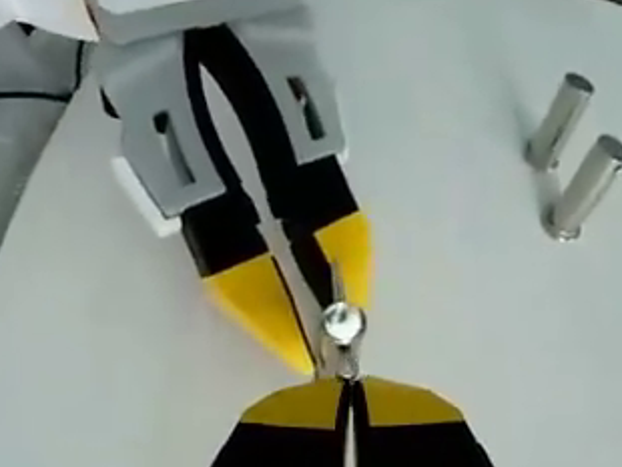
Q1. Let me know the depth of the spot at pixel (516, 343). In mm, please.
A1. 178 mm from the camera.

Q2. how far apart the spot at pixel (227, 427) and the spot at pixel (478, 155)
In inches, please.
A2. That's roughly 8.1 in.

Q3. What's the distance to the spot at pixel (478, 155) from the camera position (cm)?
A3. Around 24.6 cm.

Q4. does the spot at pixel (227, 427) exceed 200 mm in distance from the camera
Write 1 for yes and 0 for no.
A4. 0

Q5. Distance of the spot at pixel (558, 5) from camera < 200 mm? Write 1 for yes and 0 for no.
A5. 0

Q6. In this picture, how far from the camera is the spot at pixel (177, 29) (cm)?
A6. Somewhere near 12.1 cm.

